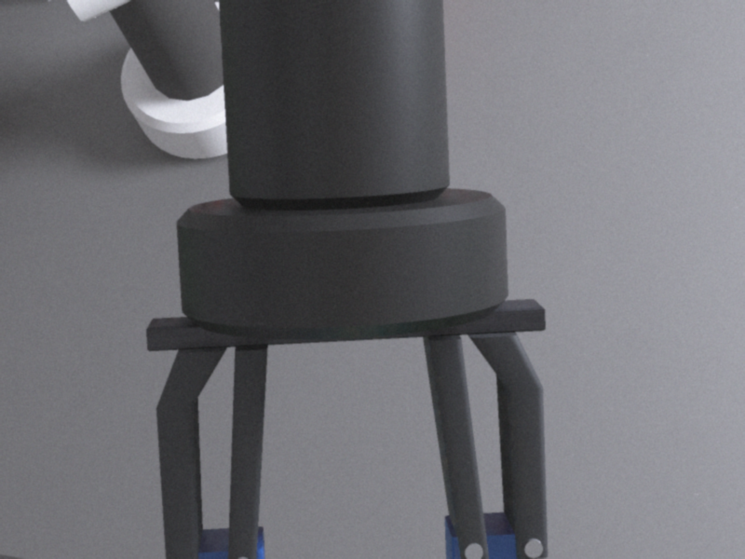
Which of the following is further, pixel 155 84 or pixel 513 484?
pixel 155 84

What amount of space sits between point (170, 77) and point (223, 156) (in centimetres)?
6.1

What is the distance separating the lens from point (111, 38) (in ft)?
2.988

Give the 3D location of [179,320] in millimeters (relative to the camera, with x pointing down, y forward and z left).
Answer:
(10, 380, 49)

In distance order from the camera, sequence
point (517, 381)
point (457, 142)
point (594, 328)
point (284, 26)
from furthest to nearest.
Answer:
point (457, 142)
point (594, 328)
point (517, 381)
point (284, 26)

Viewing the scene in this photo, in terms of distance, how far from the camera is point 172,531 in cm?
37.3

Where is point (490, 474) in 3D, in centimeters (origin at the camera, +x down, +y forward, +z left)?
(9.5, 73.6, -5.7)

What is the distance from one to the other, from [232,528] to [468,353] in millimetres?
405

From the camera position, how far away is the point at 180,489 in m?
0.371

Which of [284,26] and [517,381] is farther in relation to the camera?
[517,381]

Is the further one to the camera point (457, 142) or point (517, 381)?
point (457, 142)

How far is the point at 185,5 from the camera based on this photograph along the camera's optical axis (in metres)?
0.772

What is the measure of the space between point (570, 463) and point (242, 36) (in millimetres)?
424

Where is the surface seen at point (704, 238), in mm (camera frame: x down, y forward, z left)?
(-21, 769, -169)

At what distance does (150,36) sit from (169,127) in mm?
65

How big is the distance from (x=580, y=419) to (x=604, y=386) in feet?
0.069

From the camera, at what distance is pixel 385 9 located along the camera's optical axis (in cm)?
34.6

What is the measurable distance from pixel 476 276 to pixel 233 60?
3.02 inches

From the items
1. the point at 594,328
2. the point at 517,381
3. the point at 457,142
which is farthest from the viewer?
the point at 457,142

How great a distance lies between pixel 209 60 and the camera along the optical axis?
2.664 ft

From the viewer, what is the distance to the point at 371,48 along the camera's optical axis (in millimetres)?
346

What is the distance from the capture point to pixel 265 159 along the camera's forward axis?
35.3 centimetres

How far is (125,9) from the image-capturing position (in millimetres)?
763
